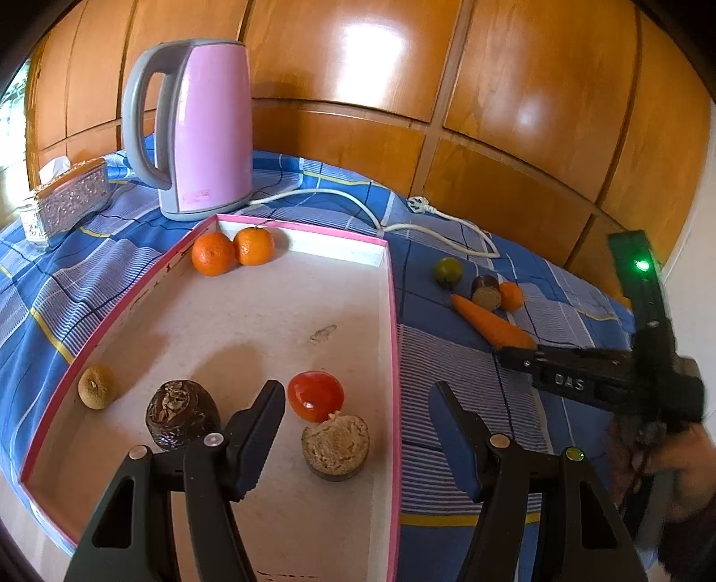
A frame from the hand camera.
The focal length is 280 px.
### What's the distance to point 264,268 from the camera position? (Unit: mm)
243 mm.

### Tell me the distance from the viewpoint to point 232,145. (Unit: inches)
10.7 in.

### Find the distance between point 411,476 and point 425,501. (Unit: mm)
18 mm.

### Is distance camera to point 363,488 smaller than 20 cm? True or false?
True.

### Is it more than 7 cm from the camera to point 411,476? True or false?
True.

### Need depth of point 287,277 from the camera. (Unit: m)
0.240 m.

